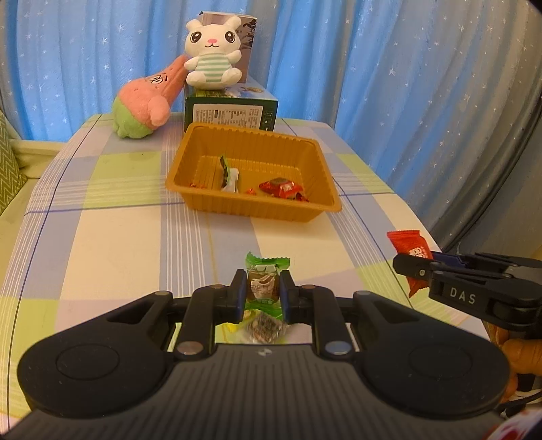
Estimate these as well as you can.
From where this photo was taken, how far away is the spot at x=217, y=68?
46.1 centimetres
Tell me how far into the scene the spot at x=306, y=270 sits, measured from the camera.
36.4 centimetres
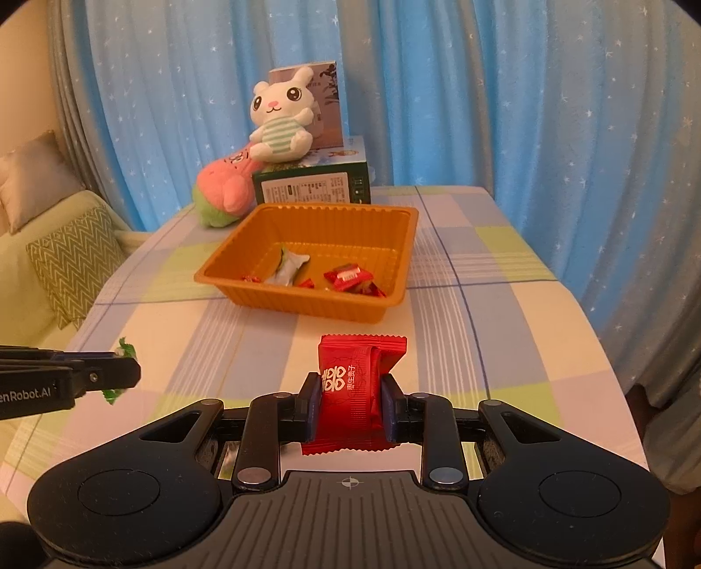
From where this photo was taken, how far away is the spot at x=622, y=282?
78.0 centimetres
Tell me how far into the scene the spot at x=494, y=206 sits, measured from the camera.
64.0 centimetres
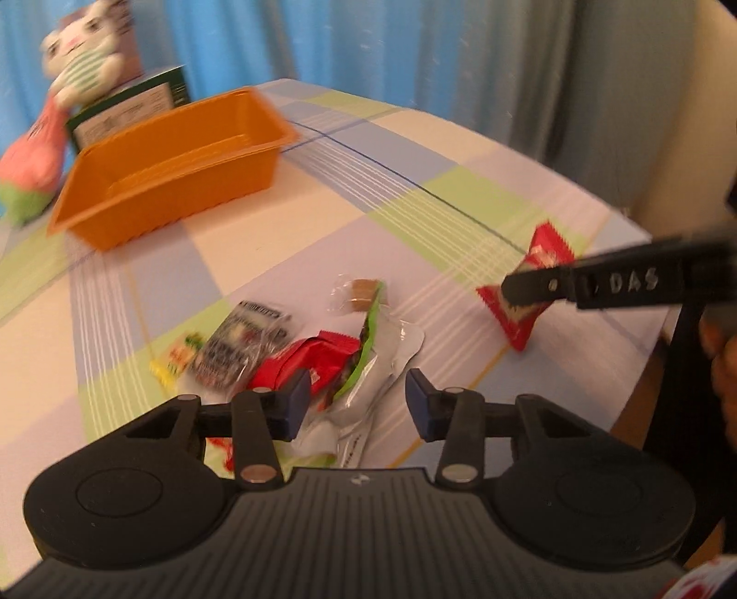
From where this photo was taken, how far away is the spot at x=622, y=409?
17.1 centimetres
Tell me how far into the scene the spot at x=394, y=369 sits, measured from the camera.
19.8 centimetres
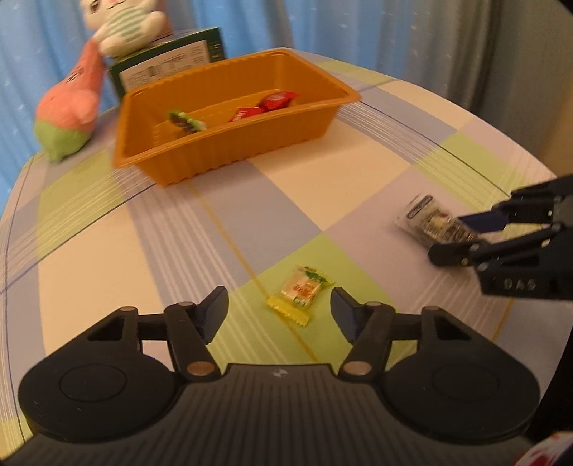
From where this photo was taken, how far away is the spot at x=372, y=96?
39.5 centimetres
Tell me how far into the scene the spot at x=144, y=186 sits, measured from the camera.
29.0 centimetres
